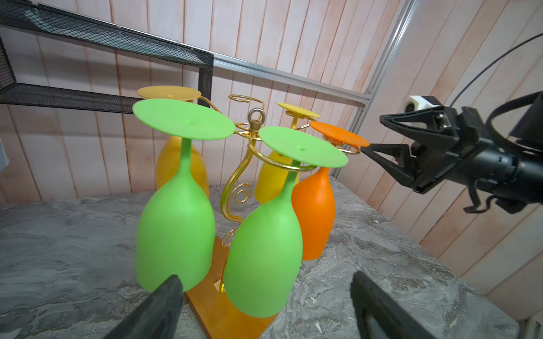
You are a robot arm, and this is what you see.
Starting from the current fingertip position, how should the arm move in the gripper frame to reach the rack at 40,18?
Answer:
left: 0.304 m / up: 0.148 m / forward: 0.256 m
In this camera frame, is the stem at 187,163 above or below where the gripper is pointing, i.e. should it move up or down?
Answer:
up
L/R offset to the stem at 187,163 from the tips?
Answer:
left: 0.072 m
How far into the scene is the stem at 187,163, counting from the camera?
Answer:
approx. 0.174 m
